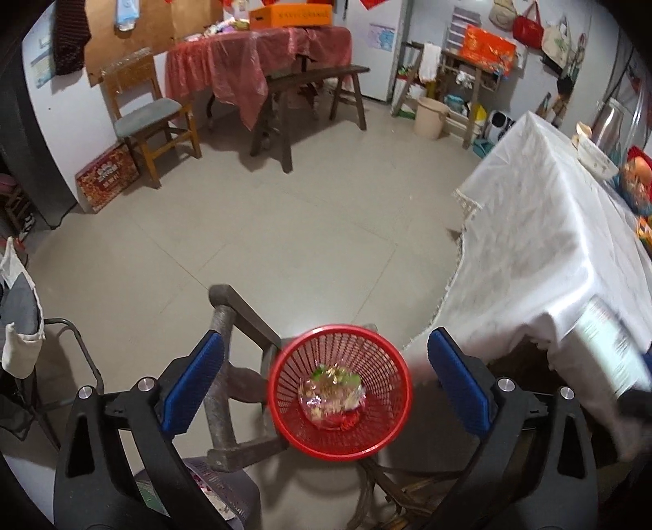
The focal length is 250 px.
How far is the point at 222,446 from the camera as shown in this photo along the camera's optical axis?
0.209m

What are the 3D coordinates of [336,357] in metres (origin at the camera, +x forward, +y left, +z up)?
(0.436, -0.018, -0.176)

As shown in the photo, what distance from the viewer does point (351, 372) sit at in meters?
0.452

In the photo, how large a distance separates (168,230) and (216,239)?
0.295 meters

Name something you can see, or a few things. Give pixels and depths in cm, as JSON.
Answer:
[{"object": "pink flowered wrapper", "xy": [331, 393], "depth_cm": 42.7}, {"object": "tabletop", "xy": [541, 252], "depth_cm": 19.9}]

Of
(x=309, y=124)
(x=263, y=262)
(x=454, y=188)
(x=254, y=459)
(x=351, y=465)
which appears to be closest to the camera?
(x=254, y=459)

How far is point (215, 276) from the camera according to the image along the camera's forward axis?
35.99 inches

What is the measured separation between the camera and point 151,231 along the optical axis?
1028 millimetres

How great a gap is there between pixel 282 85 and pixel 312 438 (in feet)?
4.327

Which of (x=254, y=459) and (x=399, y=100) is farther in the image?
(x=399, y=100)

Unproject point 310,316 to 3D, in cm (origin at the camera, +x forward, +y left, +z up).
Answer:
(84.6, 5.7, -19.1)

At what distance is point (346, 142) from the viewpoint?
5.063 feet

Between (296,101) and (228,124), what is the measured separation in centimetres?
58.8

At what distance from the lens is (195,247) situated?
38.95 inches

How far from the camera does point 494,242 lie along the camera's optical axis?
0.426 m

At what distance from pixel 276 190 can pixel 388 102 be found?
1731mm

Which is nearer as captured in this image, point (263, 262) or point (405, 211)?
point (263, 262)

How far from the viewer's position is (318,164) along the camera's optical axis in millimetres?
1362
